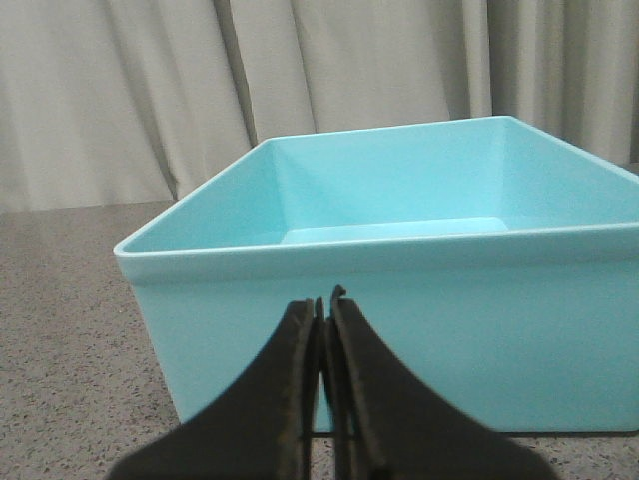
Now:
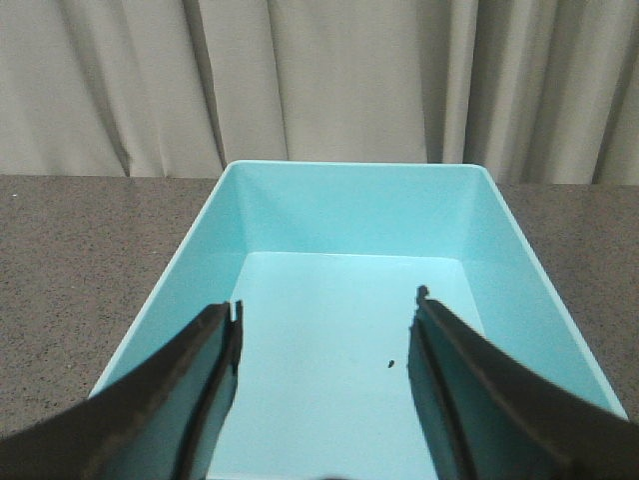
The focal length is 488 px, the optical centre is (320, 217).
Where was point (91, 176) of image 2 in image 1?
[141, 202]
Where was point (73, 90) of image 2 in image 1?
[125, 120]
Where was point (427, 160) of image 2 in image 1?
hidden
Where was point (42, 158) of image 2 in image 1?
[98, 189]
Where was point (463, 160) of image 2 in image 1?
hidden
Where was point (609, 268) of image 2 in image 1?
out of view
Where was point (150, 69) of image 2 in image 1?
[192, 91]
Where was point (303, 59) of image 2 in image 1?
[329, 68]
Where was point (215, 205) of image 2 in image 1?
[252, 163]
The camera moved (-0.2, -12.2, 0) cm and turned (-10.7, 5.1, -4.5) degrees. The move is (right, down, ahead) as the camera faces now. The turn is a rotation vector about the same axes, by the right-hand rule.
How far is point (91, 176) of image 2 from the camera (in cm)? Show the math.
Match in image 1: (141, 202)
Lens distortion: small
With the camera's turn undone = (141, 202) rotated by (10.7, -5.1, 4.5) degrees = (90, 90)
Shift in y = 90 − 176 = -86 px
Pixels from centre = 90 − 217 = -127 px
Depth = (focal length × move down − pixels from centre × move ahead) ÷ shift = (488 × (-12.2) − (-127) × 0) ÷ (-86) = (-5953.6 − 0) ÷ (-86) = -5953.6 ÷ (-86) = 69.2 cm
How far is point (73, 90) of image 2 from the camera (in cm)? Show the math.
Match in image 1: (125, 120)
Lens distortion: small
With the camera's turn undone = (125, 120) rotated by (10.7, -5.1, 4.5) degrees = (71, -5)
Shift in y = -5 − 90 = -95 px
Pixels from centre = -5 − 217 = -222 px
Depth = (focal length × move down − pixels from centre × move ahead) ÷ shift = (488 × (-12.2) − (-222) × 0) ÷ (-95) = (-5953.6 − 0) ÷ (-95) = -5953.6 ÷ (-95) = 62.7 cm
